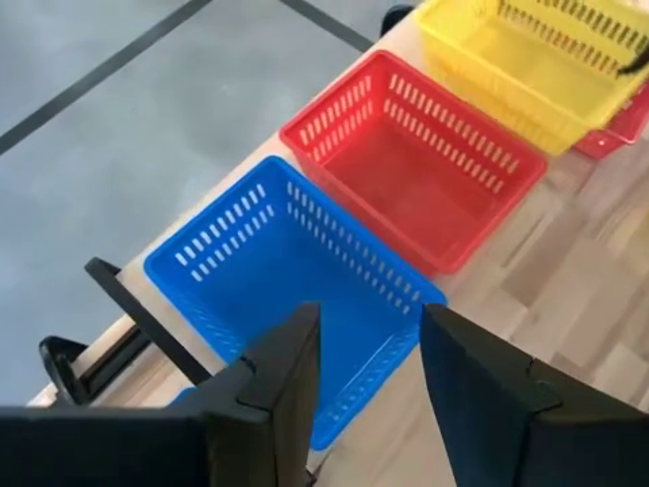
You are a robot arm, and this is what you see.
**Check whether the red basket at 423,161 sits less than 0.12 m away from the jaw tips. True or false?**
false

